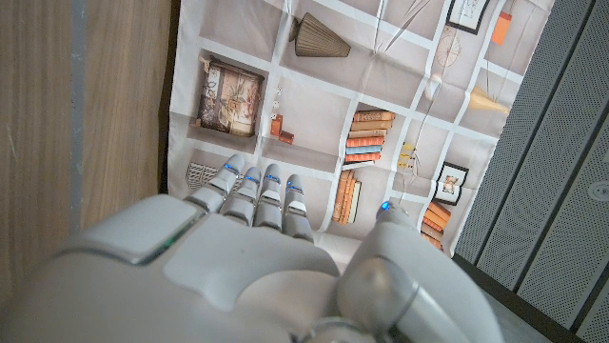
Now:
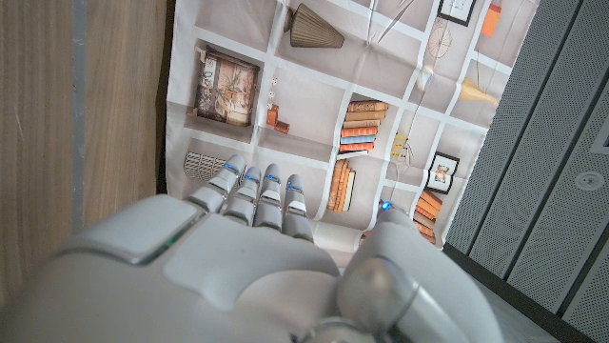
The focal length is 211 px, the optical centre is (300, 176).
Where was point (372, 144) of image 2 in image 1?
[378, 154]
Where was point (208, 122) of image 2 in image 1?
[211, 132]
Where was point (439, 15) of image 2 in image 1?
[447, 24]
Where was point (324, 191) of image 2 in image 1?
[328, 203]
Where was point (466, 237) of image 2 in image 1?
[474, 248]
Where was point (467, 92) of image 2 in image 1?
[477, 101]
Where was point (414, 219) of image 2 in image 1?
[421, 231]
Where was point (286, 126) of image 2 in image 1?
[291, 136]
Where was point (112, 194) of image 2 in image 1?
[112, 209]
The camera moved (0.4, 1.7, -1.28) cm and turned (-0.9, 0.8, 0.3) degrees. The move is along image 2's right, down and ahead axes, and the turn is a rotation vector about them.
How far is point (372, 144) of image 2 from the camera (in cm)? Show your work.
In image 1: (378, 154)
Lens distortion: small
Without the rotation = (378, 154) rotated by (0.9, -0.8, -0.3) degrees = (375, 150)
Disparity in y = 150 - 144 = 6 px, too small to triangulate
Depth ≈ 56.6 cm
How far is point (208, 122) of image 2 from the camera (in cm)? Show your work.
In image 1: (211, 132)
Lens distortion: small
Without the rotation = (211, 132) rotated by (0.9, -0.8, -0.3) degrees = (207, 129)
Disparity in y = 129 - 122 = 7 px, too small to triangulate
Depth ≈ 46.1 cm
